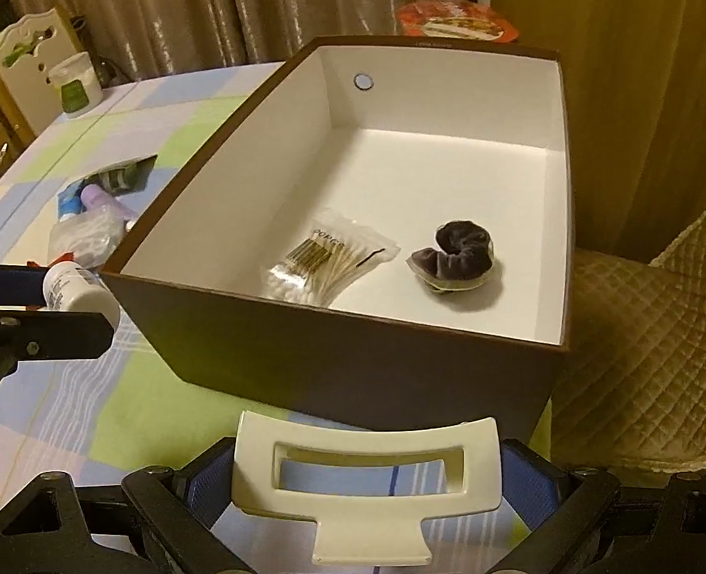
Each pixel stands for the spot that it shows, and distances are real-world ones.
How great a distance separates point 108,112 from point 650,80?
2.924 ft

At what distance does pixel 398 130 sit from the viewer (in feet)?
1.639

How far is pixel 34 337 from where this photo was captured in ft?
0.456

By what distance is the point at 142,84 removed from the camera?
29.43 inches

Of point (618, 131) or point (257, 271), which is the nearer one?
point (257, 271)

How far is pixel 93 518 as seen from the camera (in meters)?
0.074

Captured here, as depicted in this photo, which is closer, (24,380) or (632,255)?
(24,380)

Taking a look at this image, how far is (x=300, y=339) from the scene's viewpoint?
222mm

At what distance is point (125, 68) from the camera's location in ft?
5.372

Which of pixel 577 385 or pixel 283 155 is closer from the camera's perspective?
pixel 283 155

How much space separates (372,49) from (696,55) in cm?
54.1

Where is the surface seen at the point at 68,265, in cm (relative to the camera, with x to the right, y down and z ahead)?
(-13.1, -1.3, 18.8)

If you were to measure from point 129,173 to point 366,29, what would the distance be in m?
1.240

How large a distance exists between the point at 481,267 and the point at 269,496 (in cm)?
24.2

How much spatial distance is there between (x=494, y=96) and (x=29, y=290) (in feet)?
1.396

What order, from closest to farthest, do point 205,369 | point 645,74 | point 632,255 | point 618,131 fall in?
point 205,369, point 645,74, point 618,131, point 632,255

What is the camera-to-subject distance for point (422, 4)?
0.567 metres

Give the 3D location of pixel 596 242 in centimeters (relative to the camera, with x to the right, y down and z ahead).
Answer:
(49.4, -10.1, 86.8)

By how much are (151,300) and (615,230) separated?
873mm

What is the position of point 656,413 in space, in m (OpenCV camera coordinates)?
(0.449, 0.178, 0.573)

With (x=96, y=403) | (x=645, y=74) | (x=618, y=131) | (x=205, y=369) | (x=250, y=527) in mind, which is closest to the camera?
(x=250, y=527)

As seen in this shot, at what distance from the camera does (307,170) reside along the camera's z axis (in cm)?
47.2

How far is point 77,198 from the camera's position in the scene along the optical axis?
1.627ft
